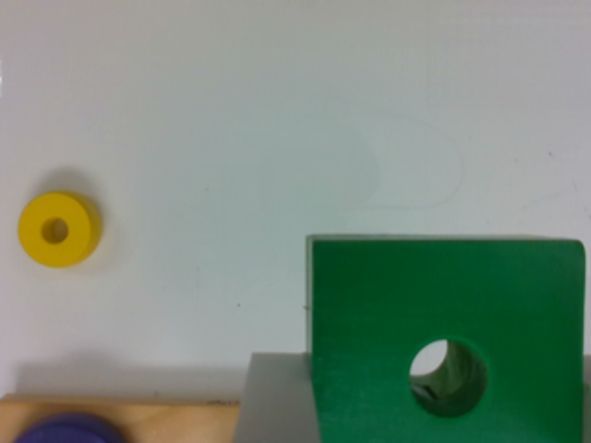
When you look at this picture and think about how far things are from the camera, which would you say is nearer, the green block near [442, 323] or the surface at [32, 390]? Answer in a sentence. -> The nearer one is the green block near [442, 323].
Range to the surface at [191, 274], in meters? A rough figure will do. Tell me briefly. -> Roughly 0.36 metres from the viewpoint.
What's the z-distance of the surface at [551, 224] from the camera, in meters? A rough figure will do. Tell me briefly. -> Approximately 0.37 metres.
What's the depth of the surface at [510, 200] in this frame, in meters? A rough figure will do. Tell me briefly. -> Maybe 0.37 metres.
Tell me how far into the scene the surface at [429, 274] sits, measured from the camera. (Unit: meters) A rough figure will do. Tell me briefly. -> 0.11 metres.
What's the camera's distance to the surface at [4, 403], in meters? A rough figure will do. Answer in a sentence. -> The camera is 0.34 metres from the surface at [4, 403].
Checking: how far is the surface at [13, 287] from my camera right now, in meters? A rough figure will do. Tell me briefly. -> 0.36 metres, roughly.
What distance separates the surface at [551, 224] from the surface at [191, 274], in meters? A rough figure will do. Tell me briefly. -> Approximately 0.23 metres.
